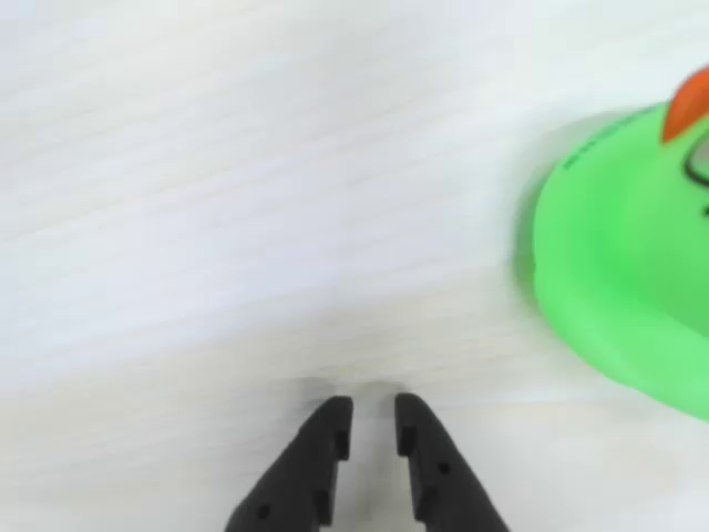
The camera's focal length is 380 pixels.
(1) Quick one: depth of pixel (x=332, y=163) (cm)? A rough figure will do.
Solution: 12
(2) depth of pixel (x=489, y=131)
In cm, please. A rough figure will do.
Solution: 11
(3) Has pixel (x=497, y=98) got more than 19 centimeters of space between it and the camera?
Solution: No.
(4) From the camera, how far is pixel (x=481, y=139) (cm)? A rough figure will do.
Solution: 11
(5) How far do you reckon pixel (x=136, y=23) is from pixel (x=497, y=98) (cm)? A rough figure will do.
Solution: 12
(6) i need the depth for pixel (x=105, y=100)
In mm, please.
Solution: 132
